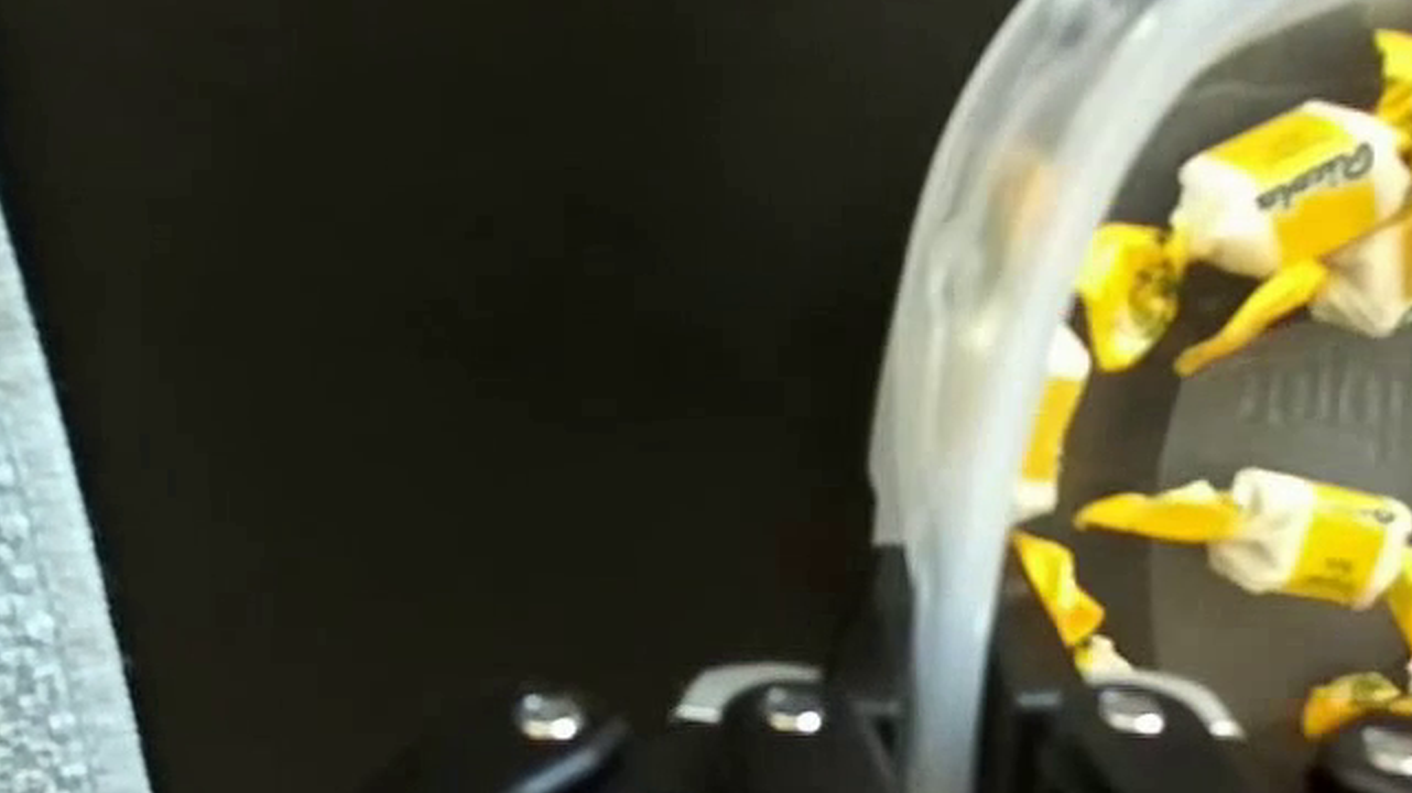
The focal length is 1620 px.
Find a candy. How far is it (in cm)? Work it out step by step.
Location: (1305, 540)
Edge pixels: (1110, 495), (1397, 562)
Apparent span = √((1397 − 1110)² + (562 − 495)²) = 295 px
True span ≈ 3.6 cm
Distance from the camera = focal length × true span ÷ apparent span = 1620 × 3.6 ÷ 295 = 19.8 cm
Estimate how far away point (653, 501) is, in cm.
22.0
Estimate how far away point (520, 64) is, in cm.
20.2
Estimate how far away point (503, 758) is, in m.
0.119
